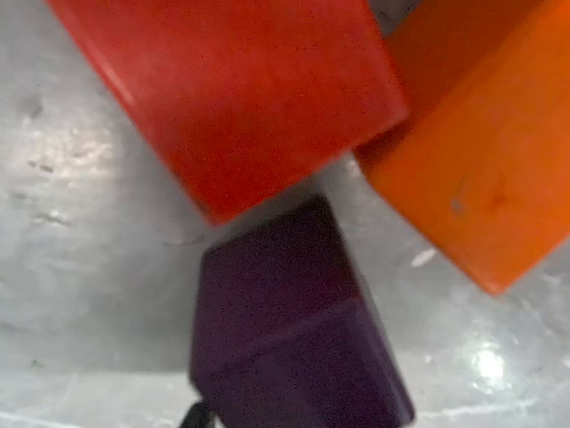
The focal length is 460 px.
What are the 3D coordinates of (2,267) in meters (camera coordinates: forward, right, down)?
(0.090, -0.057, 0.010)

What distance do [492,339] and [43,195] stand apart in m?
0.108

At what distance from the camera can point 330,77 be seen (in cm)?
5.1

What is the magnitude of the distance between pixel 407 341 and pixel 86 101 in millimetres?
89

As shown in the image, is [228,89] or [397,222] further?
[397,222]

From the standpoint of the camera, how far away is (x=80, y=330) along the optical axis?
0.100m

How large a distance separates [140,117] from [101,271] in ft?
0.172

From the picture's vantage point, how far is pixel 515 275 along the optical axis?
0.231ft

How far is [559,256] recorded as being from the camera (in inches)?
4.33

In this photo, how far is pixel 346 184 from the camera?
9.3 centimetres

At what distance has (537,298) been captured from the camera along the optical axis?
115 mm

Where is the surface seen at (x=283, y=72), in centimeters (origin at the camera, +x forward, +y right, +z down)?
(5.0, 0.0, -1.5)

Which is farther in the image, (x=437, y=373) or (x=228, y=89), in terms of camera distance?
(x=437, y=373)

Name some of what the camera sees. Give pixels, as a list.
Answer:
- purple cube [295, 355]

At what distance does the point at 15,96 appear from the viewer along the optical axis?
0.074 m

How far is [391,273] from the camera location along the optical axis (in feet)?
0.345

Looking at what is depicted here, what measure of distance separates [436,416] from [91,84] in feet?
0.384

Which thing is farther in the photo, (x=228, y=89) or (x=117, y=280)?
(x=117, y=280)
